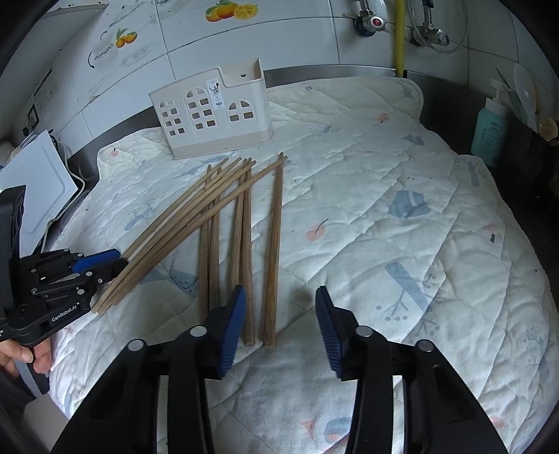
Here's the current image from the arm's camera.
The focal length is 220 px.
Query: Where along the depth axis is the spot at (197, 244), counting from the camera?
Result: 18 centimetres.
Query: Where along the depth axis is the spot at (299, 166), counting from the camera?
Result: 25 centimetres.
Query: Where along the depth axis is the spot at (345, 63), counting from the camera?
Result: 29 centimetres.
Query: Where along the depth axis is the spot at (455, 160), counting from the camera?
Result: 21 centimetres.
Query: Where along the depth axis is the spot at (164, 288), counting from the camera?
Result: 16 centimetres.
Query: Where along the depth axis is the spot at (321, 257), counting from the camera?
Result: 15 centimetres.
